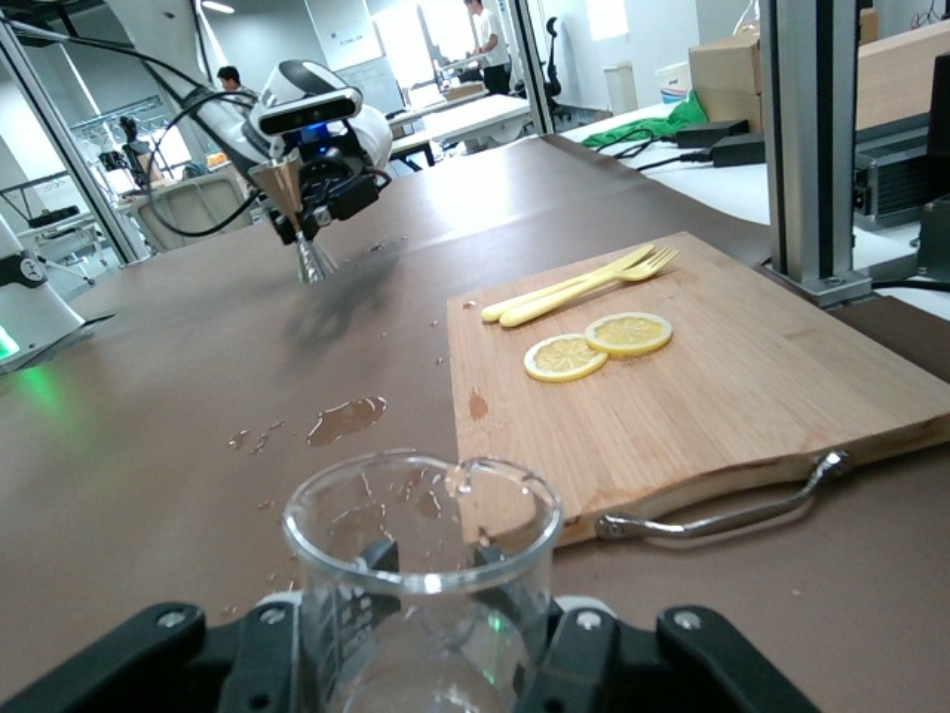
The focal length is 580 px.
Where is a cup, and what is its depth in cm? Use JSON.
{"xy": [423, 550], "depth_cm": 13.7}
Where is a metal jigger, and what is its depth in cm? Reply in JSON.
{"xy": [278, 177], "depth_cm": 58.8}
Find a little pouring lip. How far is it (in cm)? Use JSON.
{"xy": [509, 568], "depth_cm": 10.0}
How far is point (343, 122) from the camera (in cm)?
65.5
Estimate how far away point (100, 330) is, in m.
0.94
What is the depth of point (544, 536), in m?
0.11
